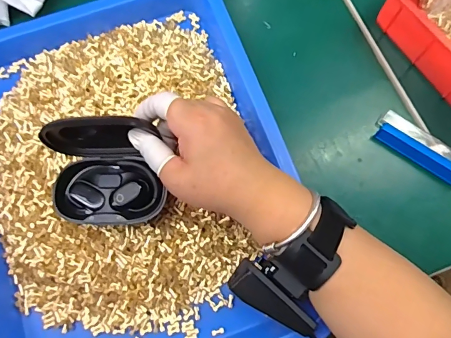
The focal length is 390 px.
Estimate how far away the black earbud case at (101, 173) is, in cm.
31.8
